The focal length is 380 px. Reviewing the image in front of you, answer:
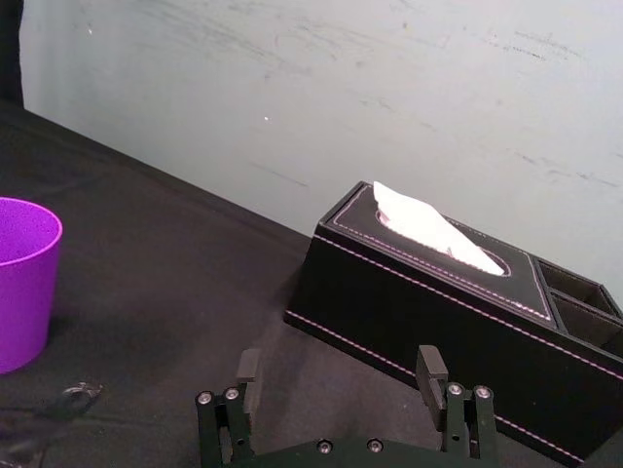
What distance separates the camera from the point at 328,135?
2.172ft

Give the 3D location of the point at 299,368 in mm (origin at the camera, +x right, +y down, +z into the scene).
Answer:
(-11, 93, 279)

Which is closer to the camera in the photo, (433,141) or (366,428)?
(366,428)

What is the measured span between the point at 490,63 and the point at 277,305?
0.470m

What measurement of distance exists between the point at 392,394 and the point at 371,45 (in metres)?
0.514

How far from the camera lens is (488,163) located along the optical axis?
1.951 feet

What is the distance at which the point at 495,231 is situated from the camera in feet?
2.074

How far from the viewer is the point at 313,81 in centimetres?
63.6

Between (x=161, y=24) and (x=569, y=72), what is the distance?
669mm

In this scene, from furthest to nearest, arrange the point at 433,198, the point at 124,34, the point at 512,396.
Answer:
the point at 124,34
the point at 433,198
the point at 512,396

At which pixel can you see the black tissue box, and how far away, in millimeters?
(438, 303), 262 millimeters

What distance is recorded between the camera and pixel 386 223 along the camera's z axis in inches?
11.89

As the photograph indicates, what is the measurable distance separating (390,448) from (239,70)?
0.679 m

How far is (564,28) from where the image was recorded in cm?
50.3

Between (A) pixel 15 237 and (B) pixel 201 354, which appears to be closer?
(A) pixel 15 237

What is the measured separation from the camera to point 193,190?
45.9 cm

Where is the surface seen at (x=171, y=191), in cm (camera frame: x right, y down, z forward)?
(-16.5, -5.6, 44.1)

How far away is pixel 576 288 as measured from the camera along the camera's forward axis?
35.3 centimetres
